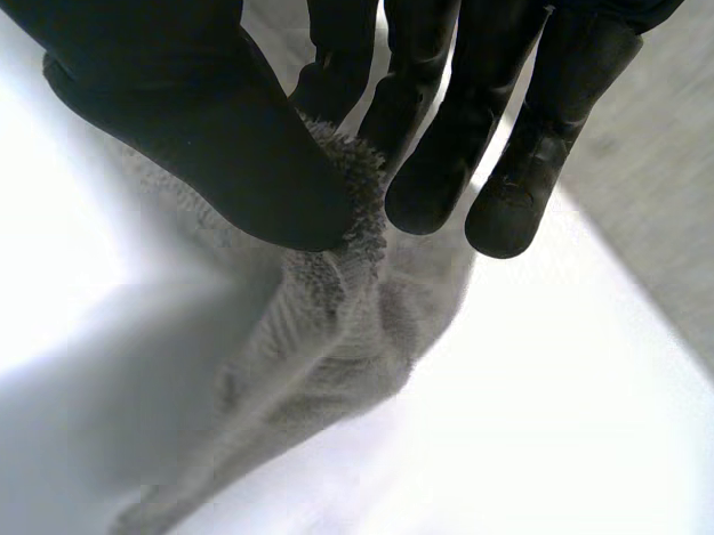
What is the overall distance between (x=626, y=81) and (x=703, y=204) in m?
0.17

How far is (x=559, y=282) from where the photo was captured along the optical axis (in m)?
0.49

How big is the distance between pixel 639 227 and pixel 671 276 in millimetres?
73

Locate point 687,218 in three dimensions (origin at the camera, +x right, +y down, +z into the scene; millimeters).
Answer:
(397, -59, 537)

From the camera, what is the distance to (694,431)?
49.3 cm

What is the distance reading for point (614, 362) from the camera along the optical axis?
47.8cm

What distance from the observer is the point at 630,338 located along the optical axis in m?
0.52

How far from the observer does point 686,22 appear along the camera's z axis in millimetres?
485

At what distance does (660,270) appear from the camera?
57.1 centimetres

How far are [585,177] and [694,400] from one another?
0.30 meters

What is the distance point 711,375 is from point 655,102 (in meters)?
0.35

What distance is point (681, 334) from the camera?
576mm

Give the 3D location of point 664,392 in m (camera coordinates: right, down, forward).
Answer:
(0.344, 0.141, 0.501)

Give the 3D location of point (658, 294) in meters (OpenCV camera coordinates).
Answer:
(0.391, 0.036, 0.580)

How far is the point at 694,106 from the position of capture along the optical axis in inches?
19.75

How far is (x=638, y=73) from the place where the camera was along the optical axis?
52.4 centimetres

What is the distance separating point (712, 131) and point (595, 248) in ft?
0.57

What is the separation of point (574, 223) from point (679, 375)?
21.8cm
